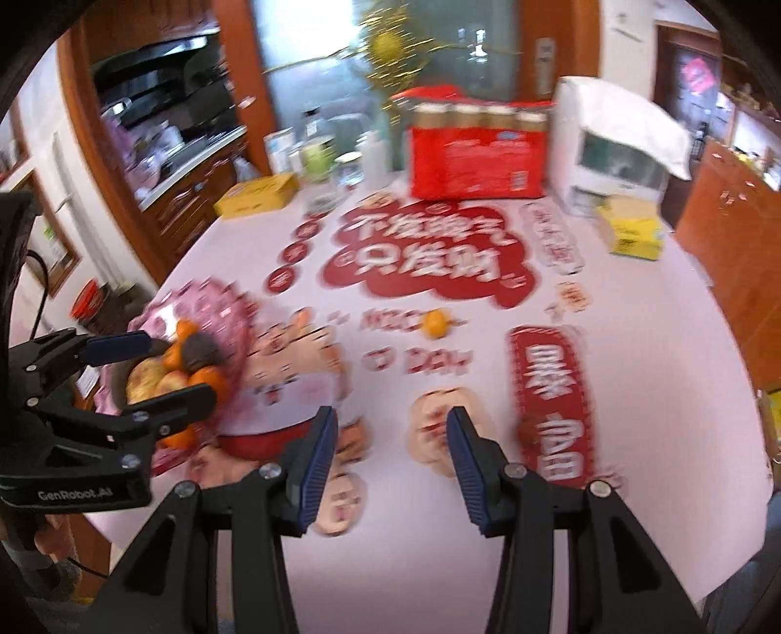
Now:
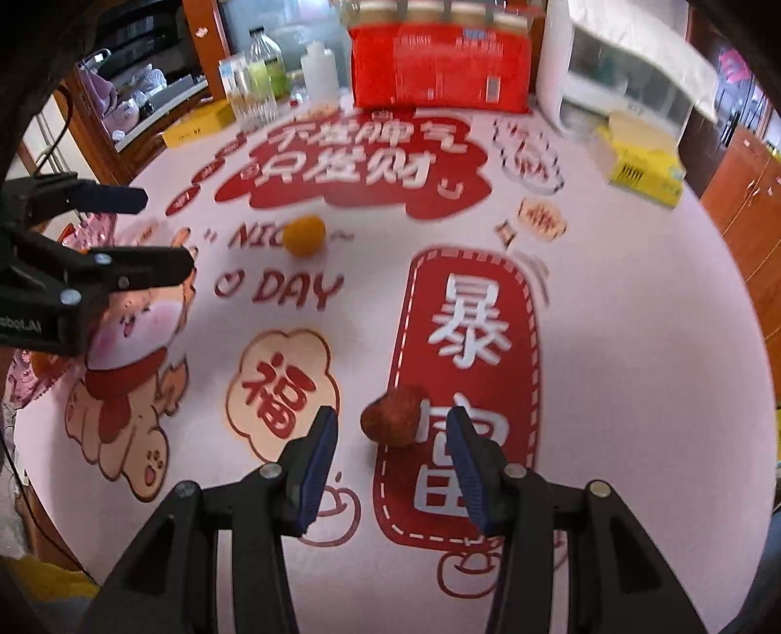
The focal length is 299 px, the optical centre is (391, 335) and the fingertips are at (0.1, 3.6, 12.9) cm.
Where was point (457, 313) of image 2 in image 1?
[540, 368]
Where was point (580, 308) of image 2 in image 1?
[609, 353]
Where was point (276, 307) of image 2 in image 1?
[428, 375]
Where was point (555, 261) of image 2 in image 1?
[587, 323]
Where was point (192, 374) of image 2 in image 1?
[372, 428]
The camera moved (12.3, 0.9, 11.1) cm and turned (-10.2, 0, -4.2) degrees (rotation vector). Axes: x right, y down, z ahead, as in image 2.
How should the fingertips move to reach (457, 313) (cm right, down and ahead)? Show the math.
Match in image 1: (540, 368)
Lens distortion: too large to triangulate
Depth ≈ 19.9 cm
Right of the camera = (x - centre x) · depth / focal length = (457 - 391) · 19.9 / 299 = 4.4 cm
Down from the camera = (y - centre y) · depth / focal length = (313 - 335) · 19.9 / 299 = -1.5 cm
Offset = (right, down, depth) - fingertips = (4.4, -1.5, 19.9) - (0.1, 3.6, 12.9) = (4.3, -5.1, 7.0) cm
Is that point where the fingertips would close? no
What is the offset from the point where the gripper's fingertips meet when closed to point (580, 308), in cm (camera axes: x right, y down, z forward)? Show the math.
Match in image 1: (609, 353)
Lens distortion: too large to triangulate
Depth ≈ 19.5 cm
Right of the camera ≈ 14.4 cm
Down from the camera ≈ -2.1 cm
Offset = (right, down, depth) - fingertips = (14.4, -2.1, 19.5) - (0.1, 3.6, 12.9) = (14.3, -5.7, 6.6) cm
Is that point where the fingertips would close? no
